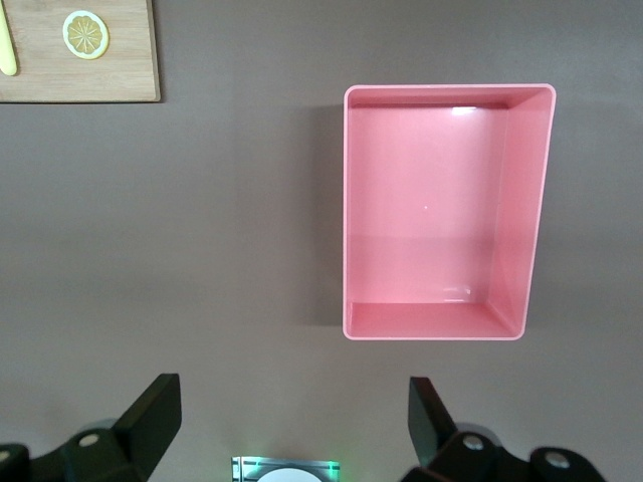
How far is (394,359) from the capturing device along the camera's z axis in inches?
25.17

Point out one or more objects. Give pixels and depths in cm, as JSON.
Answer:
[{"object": "bin", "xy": [532, 211], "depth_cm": 48.3}]

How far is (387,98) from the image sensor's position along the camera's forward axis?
50.7cm

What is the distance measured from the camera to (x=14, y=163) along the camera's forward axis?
575 mm

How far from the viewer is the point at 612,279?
1.942 feet

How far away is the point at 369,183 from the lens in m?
0.566

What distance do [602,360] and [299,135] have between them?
0.603m

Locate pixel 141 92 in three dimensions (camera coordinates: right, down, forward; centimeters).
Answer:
(-25.3, -20.8, 53.5)

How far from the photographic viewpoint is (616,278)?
0.591 meters

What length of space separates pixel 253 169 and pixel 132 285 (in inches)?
10.85

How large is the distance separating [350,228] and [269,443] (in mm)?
418

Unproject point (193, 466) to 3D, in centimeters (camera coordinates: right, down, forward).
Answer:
(-24.1, 41.3, 71.0)

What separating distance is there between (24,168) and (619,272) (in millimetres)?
914

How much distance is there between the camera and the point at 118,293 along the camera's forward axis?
62.5cm

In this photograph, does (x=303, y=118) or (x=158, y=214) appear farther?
(x=158, y=214)

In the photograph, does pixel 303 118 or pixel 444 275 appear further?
pixel 444 275

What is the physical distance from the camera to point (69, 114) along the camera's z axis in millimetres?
555

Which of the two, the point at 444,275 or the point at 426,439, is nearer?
the point at 426,439
